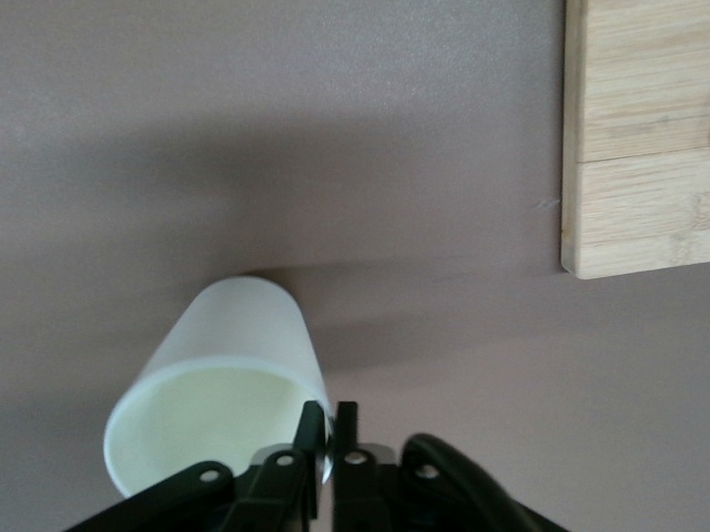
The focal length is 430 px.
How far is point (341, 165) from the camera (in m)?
0.19
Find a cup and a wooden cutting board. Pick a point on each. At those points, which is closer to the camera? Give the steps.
Cup: pixel (220, 394), depth ≈ 18.8 cm
Wooden cutting board: pixel (637, 54), depth ≈ 16.6 cm
Depths: 16.6 < 18.8
Answer: wooden cutting board
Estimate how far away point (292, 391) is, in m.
0.19
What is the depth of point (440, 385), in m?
0.23
